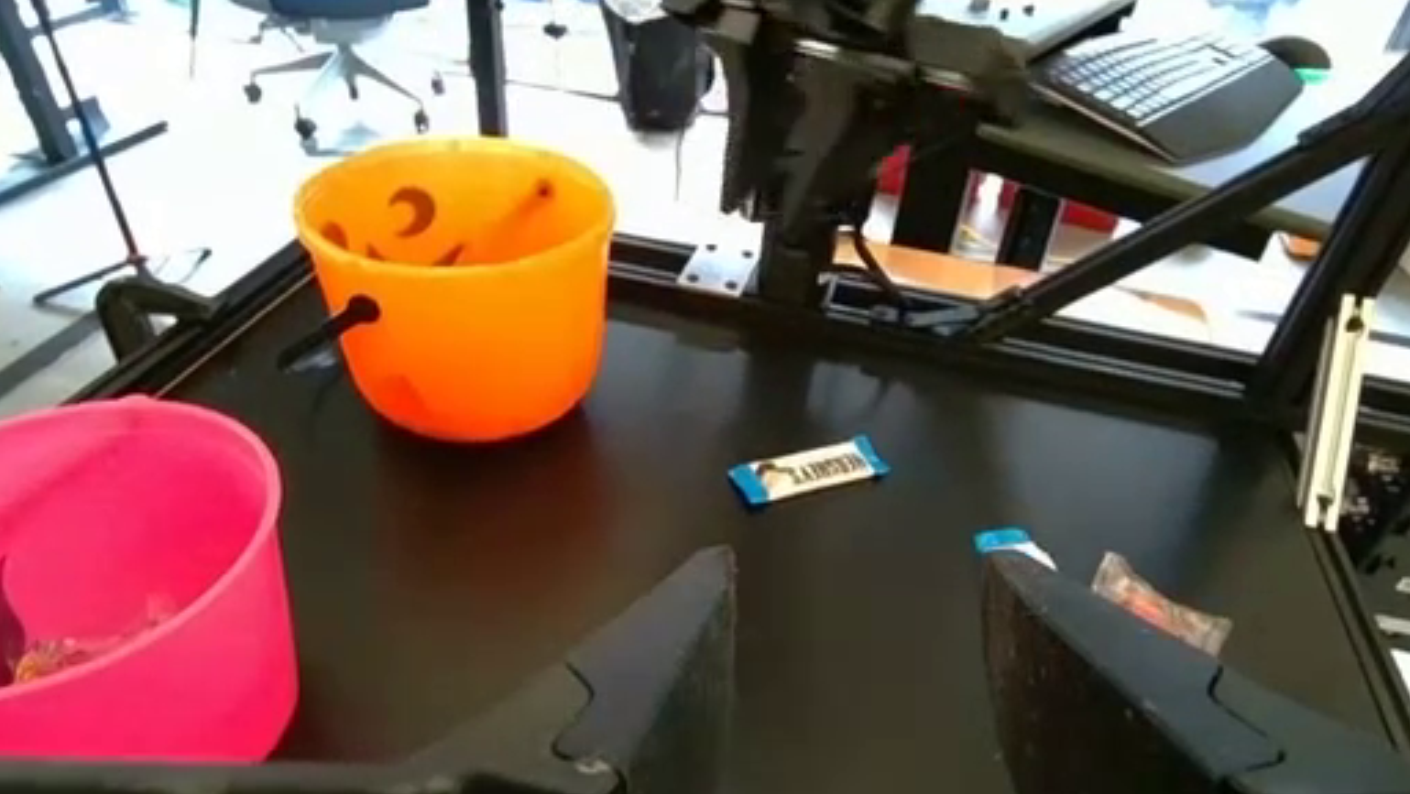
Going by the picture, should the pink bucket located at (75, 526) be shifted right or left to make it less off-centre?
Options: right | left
right
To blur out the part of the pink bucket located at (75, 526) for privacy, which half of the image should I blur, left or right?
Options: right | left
left
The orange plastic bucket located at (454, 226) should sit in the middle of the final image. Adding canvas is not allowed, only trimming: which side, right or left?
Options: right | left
right
